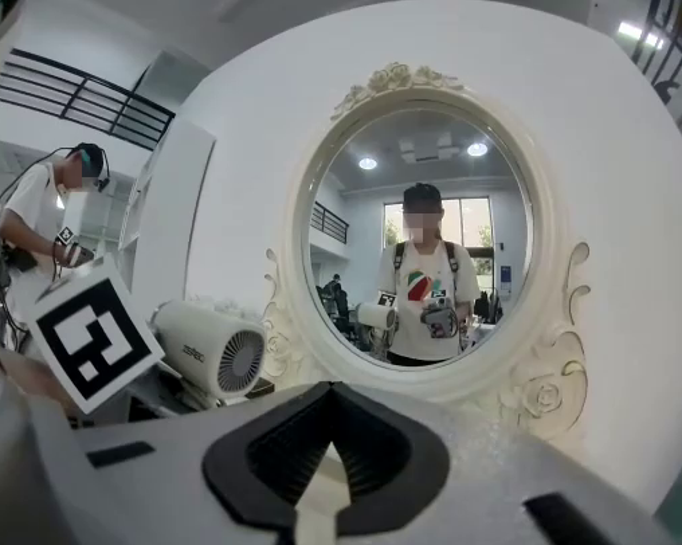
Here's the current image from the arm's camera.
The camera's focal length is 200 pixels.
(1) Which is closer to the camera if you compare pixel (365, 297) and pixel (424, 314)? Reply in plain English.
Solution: The nearer one is pixel (424, 314).
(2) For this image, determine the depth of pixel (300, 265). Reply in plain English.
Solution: The depth is 444mm.
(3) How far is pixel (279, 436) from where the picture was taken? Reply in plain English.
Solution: That's 57mm.
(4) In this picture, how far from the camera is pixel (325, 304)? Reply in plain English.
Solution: Maybe 429mm.
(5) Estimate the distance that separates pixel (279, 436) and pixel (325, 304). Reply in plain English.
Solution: 372mm or so.
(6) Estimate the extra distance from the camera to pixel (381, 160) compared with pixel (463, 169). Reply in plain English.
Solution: Estimated 83mm.
